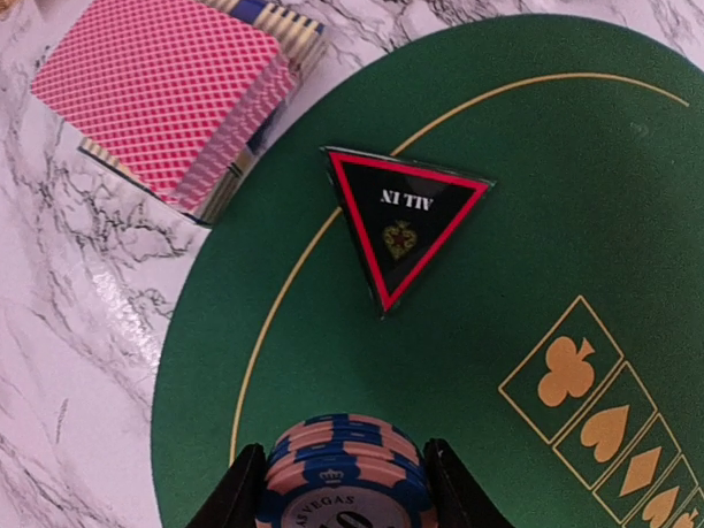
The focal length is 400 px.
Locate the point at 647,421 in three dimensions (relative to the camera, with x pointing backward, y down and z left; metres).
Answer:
(-0.156, 0.082, -0.155)

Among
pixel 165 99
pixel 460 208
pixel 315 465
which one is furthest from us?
pixel 460 208

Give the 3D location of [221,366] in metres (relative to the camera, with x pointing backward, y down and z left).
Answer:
(-0.147, 0.040, 0.051)

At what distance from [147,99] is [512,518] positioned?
0.761 feet

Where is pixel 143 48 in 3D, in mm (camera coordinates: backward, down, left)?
(-113, -77, 74)

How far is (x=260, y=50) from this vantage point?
11.5 cm

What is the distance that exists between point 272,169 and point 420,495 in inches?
4.86

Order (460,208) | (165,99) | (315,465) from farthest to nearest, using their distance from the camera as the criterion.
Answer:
(460,208)
(165,99)
(315,465)

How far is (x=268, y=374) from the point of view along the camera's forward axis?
0.485 feet

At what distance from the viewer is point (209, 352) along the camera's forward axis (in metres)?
0.147

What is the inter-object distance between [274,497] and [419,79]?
0.510ft

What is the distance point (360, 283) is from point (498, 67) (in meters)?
0.114

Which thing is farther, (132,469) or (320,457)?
(132,469)

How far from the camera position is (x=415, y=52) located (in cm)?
15.3

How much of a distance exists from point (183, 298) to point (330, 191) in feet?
0.235

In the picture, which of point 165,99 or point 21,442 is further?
point 21,442

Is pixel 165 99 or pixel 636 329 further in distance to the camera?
pixel 636 329

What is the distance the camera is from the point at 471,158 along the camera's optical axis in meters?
0.153

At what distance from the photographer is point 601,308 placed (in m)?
0.155

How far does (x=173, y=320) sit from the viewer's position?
0.146m

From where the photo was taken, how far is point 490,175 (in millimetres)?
153

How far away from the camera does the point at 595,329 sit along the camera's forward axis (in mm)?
155

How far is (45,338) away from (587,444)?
0.858 ft
